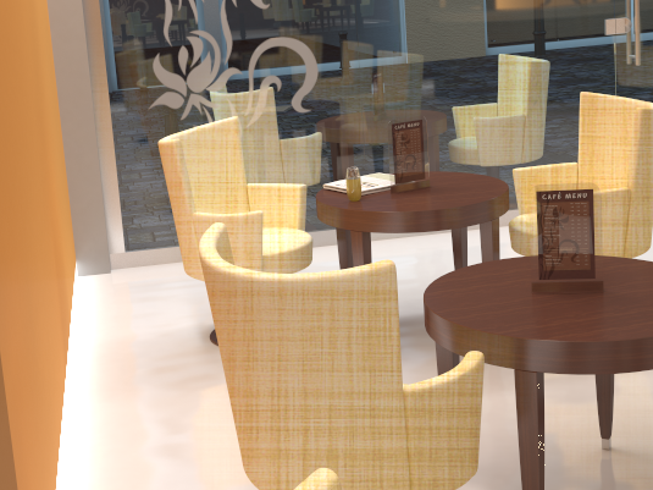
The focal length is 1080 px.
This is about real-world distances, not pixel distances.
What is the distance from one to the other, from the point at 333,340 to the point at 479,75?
14.6ft

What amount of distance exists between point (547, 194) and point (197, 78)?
11.6ft

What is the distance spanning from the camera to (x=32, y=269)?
11.4 ft

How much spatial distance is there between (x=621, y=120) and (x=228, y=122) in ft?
6.16

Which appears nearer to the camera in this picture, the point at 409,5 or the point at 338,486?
the point at 338,486

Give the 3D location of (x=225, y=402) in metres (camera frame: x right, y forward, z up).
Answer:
(-0.42, 4.47, -0.64)

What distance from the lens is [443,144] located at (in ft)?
22.5

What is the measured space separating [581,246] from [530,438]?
0.63m

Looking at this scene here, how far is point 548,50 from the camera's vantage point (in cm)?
686

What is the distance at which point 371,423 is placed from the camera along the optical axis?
2713mm

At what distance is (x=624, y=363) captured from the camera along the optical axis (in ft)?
9.81

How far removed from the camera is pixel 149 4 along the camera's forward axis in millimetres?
6287

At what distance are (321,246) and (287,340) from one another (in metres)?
4.17

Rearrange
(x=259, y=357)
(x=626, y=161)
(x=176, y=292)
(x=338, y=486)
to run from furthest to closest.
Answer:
(x=176, y=292) > (x=626, y=161) > (x=259, y=357) > (x=338, y=486)

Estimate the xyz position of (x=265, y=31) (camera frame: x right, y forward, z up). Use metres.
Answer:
(-0.37, 6.47, 1.29)

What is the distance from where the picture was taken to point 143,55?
6352 millimetres

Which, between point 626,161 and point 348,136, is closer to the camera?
point 626,161

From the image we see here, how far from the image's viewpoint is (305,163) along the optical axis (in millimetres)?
6707

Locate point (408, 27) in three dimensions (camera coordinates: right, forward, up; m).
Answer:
(0.50, 6.64, 1.33)

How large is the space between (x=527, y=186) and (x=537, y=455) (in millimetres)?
2459

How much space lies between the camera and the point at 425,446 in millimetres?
2783

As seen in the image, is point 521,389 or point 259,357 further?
point 521,389

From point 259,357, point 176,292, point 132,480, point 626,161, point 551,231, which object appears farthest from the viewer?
point 176,292
